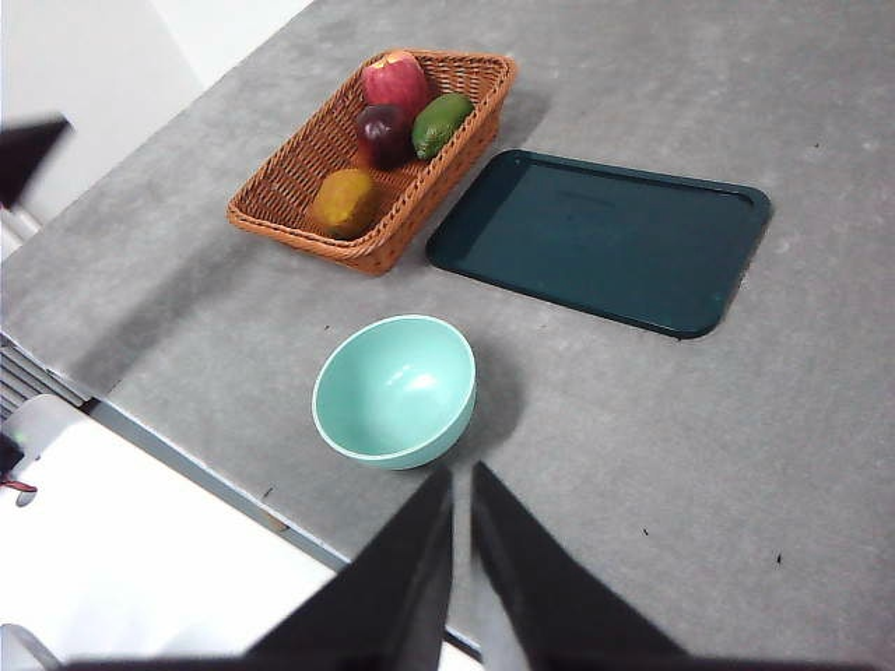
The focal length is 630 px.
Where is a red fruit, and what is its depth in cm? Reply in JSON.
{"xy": [396, 80], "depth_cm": 66.1}
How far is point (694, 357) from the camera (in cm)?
45.7
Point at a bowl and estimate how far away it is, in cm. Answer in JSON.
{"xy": [393, 392], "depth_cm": 48.9}
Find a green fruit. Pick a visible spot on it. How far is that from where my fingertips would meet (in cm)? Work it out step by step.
Where the fingertips would meet: at (464, 485), depth ~ 12.3 cm
Green fruit: at (441, 122), depth ~ 61.7 cm
Forward = object depth - fingertip depth = 61.7 - 12.3 = 49.4 cm
Right of the fingertips ~ -1.8 cm
Down from the fingertips ~ -23.7 cm
Distance = sqrt(forward**2 + right**2 + down**2) = sqrt(49.4**2 + (-1.8)**2 + (-23.7)**2) = 54.8 cm
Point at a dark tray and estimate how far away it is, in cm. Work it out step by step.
Pixel: (600, 239)
Opposite edges: (463, 193), (744, 271)
Size in pixels = sqrt((744 - 463)**2 + (271 - 193)**2) = 292 px
Actual size ~ 27.1 cm
Depth = focal length * actual size / size in pixels = 630 * 27.1 / 292 = 58.5 cm
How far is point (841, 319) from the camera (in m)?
0.45
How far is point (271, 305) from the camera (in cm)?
60.5
